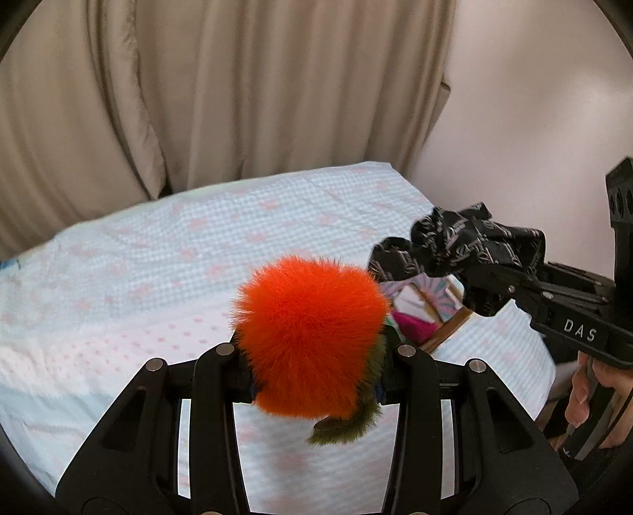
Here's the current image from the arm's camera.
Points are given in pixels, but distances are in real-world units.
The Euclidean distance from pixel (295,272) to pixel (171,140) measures 79.5 cm.
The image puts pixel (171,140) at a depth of 63.4 cm.
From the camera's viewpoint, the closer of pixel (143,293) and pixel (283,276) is pixel (283,276).
